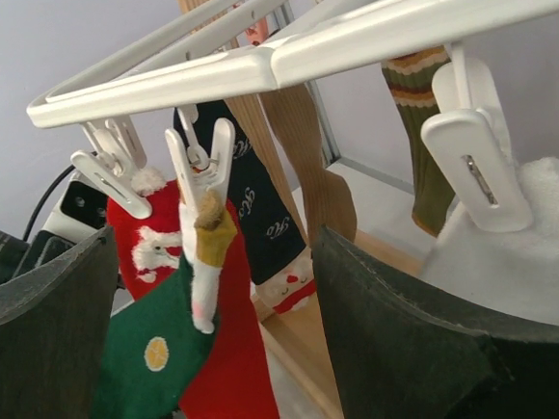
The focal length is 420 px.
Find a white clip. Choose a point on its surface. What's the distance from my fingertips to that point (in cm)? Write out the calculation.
Where the fingertips would meet: at (216, 235), depth ≈ 14.9 cm
White clip: at (465, 134), depth ≈ 11.0 cm
Forward = object depth - fingertip depth = 11.0 - 14.9 = -3.9 cm
Right of the fingertips ≈ 6.6 cm
Down from the fingertips ≈ -3.1 cm
Total distance = √(forward² + right² + down²) = √((-3.9)² + 6.6² + (-3.1)²) = 8.3 cm
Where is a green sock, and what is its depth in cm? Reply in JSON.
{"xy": [408, 71], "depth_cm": 42.4}
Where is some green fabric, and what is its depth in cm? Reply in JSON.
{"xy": [139, 394], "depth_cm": 21.2}
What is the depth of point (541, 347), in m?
0.045
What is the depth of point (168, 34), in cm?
31.1
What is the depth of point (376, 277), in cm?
9.7
